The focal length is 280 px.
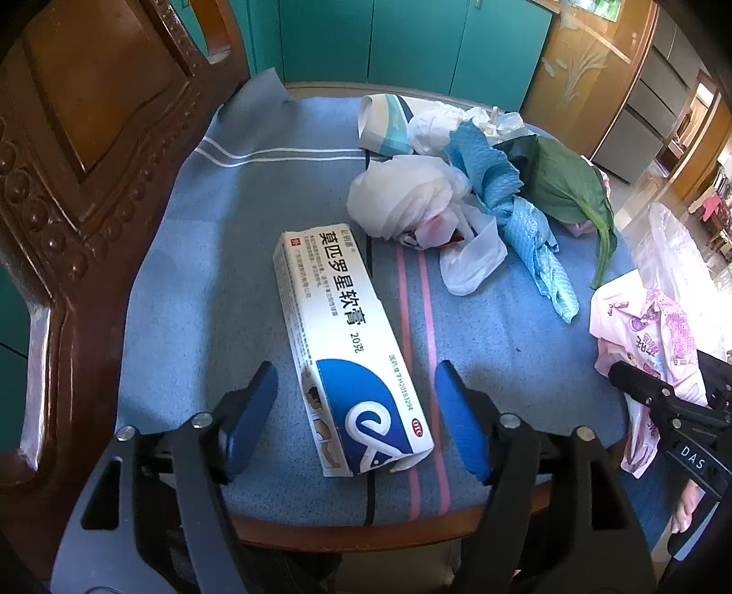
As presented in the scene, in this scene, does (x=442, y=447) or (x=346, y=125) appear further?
(x=346, y=125)

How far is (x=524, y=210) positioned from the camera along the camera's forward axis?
6.04 inches

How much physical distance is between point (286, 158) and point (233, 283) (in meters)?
0.131

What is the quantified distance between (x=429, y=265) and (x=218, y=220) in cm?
15.7

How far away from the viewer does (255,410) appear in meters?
0.087

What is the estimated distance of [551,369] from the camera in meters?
0.145

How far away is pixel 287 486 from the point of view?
106 millimetres

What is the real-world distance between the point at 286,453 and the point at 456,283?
0.443ft

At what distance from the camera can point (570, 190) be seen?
0.465 feet

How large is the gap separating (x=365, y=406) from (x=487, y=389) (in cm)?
7.5

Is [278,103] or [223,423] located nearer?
[223,423]

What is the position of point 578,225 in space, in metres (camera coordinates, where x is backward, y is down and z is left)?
(-0.175, -0.058, -0.188)

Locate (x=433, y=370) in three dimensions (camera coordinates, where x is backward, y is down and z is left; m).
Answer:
(-0.148, 0.042, -0.044)

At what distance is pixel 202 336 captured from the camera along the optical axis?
152 millimetres

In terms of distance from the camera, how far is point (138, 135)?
0.321 feet

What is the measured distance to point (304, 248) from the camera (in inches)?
6.14

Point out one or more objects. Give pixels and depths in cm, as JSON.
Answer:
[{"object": "ointment box", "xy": [347, 352], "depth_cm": 13.0}, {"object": "blue blanket", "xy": [206, 283], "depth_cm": 16.8}]

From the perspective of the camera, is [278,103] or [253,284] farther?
[278,103]
